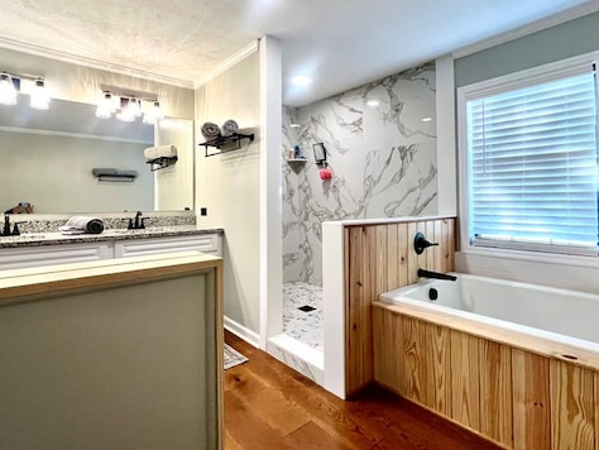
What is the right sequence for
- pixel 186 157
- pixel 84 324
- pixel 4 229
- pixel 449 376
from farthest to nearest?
pixel 186 157
pixel 4 229
pixel 449 376
pixel 84 324

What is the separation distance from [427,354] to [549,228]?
1277 millimetres

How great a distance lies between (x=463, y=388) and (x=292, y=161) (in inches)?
114

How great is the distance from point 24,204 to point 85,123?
0.81 metres

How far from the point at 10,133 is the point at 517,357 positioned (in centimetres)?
350

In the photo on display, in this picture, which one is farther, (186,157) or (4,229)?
(186,157)

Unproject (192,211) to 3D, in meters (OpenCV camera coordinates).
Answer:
(-1.10, -0.15, 3.15)

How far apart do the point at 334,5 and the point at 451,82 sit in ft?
4.08

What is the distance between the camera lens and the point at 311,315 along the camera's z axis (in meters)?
3.01

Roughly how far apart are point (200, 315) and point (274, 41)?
2146mm

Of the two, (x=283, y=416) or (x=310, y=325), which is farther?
(x=310, y=325)

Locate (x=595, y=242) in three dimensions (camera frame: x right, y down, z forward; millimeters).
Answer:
(1794, 85, 2120)

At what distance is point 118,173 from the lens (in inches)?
108

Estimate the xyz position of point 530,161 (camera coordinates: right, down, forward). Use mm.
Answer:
(1570, -457, 2295)

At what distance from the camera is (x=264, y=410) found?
1773mm

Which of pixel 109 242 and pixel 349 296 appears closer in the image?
pixel 349 296

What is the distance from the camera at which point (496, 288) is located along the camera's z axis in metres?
2.38

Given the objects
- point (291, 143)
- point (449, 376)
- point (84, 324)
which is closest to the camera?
point (84, 324)

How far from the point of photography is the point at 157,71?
2740 millimetres

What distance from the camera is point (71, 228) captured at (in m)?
2.34

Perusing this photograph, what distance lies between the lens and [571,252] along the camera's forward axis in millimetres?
2197

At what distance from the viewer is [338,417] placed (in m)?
1.73

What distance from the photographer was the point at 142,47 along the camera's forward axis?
228cm
